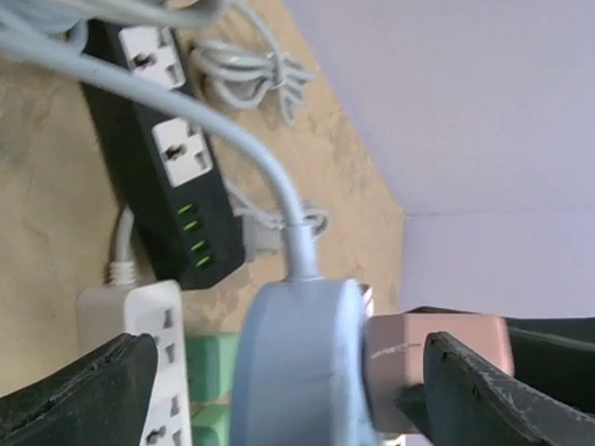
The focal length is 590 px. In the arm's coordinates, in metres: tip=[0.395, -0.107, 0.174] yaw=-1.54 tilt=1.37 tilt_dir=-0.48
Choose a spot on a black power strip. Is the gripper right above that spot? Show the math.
Black power strip: pixel (165, 176)
Spot straight below the gripper: (265, 346)
Error right in the picture ≈ 0.109 m, ignoring height (the point only appears left of the landing spot because of the viewpoint)
Error up in the picture ≈ 0.092 m
Picture right, in the arm's axes = (cos(yaw), sin(yaw)) = (cos(-1.54), sin(-1.54)) = (0.031, -1.000)
Picture up, in the arm's axes = (-sin(yaw), cos(yaw)) = (1.000, 0.031)
Move = error right · picture right + error up · picture up = 0.109 · (0.031, -1.000) + 0.092 · (1.000, 0.031) = (0.095, -0.106) m
New position = tip + move = (0.395, -0.107) + (0.095, -0.106) = (0.490, -0.213) m
Length of the move = √(0.095² + (-0.106)²) = 0.142 m
Lined up (within 0.02 m)? 0.142 ≥ 0.02, so no
